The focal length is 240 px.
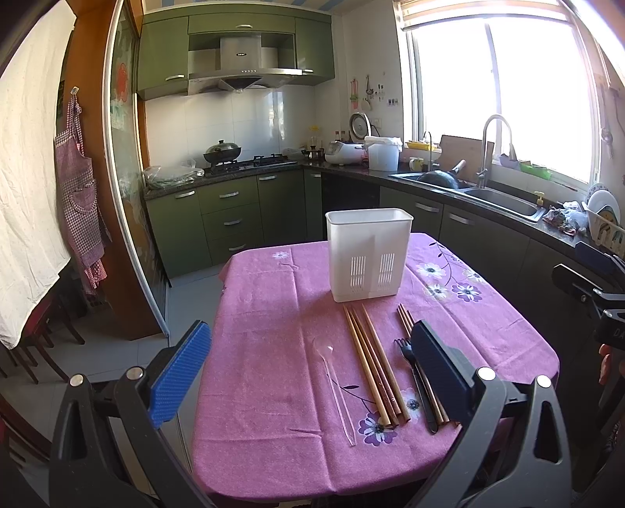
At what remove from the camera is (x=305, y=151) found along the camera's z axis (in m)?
2.077

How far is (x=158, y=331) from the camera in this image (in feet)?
4.066

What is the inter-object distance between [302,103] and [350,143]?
1059 mm

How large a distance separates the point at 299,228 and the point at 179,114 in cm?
156.8

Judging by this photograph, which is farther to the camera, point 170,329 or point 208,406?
point 170,329

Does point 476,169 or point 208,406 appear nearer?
point 208,406

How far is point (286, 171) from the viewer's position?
1847 mm

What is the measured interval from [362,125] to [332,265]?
1.611 metres

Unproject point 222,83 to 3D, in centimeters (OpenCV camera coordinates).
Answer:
(-72.7, -144.0, 151.9)

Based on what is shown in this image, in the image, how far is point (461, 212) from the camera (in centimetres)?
80.3

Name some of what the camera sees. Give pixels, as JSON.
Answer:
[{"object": "clear spoon", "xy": [334, 387]}]

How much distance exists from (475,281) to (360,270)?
305mm

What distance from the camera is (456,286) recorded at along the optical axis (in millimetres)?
456

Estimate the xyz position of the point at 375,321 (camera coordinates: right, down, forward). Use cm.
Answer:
(11.2, 11.2, 39.2)

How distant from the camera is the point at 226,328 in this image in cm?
38.8

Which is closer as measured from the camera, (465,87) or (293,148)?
(465,87)

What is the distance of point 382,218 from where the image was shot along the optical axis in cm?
42.7

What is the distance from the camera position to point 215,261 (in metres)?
1.879
